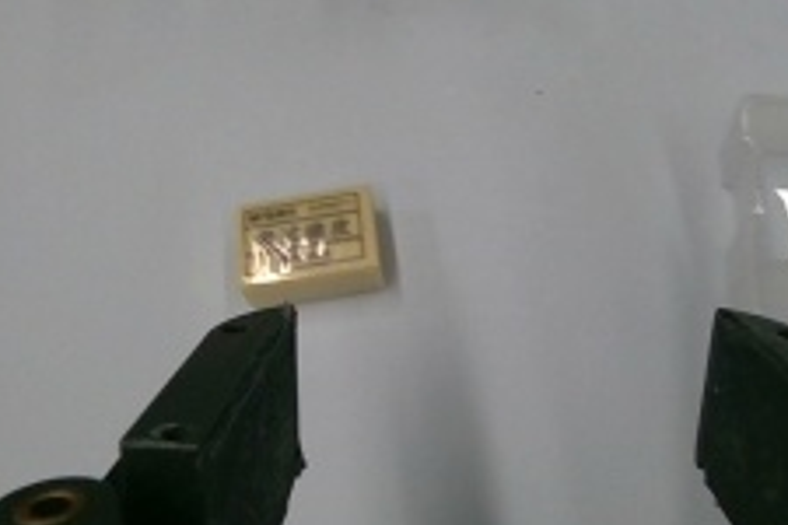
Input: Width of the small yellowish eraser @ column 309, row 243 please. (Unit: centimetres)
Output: Approximately 3.2 centimetres.
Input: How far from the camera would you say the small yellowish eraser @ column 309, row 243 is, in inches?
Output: Approximately 6.9 inches.
